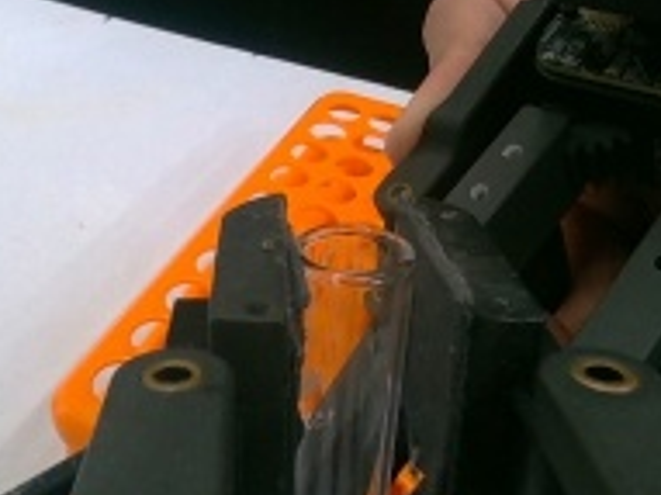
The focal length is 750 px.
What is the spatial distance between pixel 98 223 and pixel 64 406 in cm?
15.9

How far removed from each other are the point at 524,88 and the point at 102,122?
34.3 centimetres

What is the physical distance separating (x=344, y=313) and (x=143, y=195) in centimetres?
32.4

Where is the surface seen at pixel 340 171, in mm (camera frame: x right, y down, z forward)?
(4, -35, 350)

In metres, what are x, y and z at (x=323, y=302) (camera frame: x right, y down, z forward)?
(-0.001, 0.006, 0.086)

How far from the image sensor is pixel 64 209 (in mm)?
376

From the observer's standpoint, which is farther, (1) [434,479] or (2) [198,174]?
(2) [198,174]

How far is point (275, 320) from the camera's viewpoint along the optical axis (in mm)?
79

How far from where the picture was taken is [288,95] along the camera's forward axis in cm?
49.0

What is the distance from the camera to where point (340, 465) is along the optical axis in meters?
0.093

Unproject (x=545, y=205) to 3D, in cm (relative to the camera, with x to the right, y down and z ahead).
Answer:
(4.0, -0.8, 14.7)

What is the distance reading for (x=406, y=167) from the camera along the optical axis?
0.147 meters

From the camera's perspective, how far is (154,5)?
1.307 meters

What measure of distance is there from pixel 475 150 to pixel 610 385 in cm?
8.1

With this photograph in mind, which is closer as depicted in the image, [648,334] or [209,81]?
[648,334]

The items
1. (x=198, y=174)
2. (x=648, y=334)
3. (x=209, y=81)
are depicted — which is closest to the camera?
(x=648, y=334)

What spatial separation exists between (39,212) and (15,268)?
0.043 metres

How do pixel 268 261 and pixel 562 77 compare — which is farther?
pixel 562 77

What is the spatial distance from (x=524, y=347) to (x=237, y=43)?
4.099 ft

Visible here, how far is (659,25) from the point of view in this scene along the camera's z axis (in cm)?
13.3

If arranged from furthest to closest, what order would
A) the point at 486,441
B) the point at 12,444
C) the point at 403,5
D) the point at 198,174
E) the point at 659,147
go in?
the point at 403,5 > the point at 198,174 > the point at 12,444 > the point at 659,147 > the point at 486,441

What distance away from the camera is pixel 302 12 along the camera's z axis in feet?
3.871

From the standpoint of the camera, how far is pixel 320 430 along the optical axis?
0.296 ft
